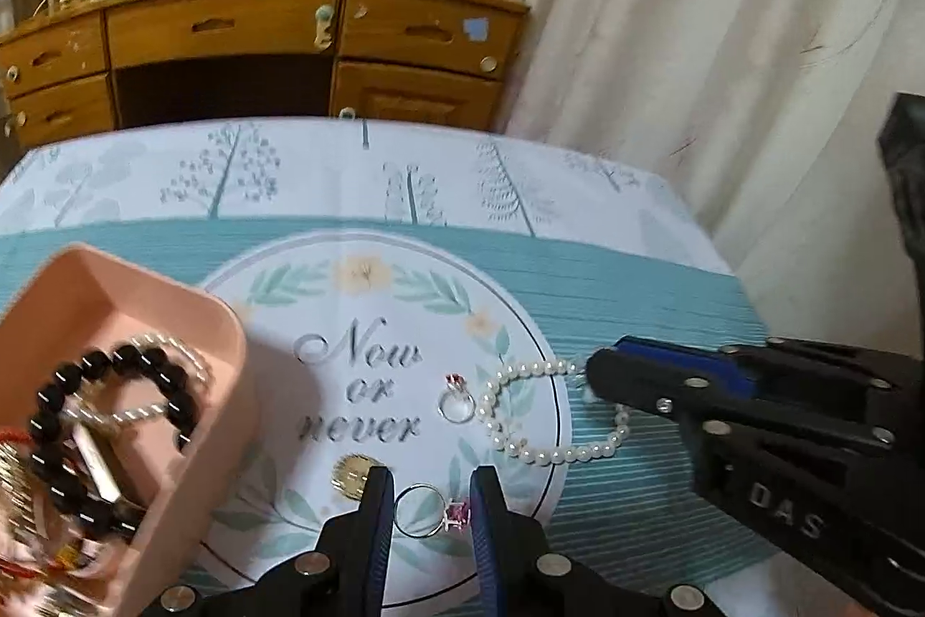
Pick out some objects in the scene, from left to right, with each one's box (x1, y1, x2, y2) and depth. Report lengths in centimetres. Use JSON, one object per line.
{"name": "black bead bracelet", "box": [27, 344, 198, 540], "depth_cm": 11.2}
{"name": "pearl bracelet", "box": [63, 331, 210, 436], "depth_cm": 14.3}
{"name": "pearl bracelet", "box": [475, 359, 630, 466], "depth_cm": 19.6}

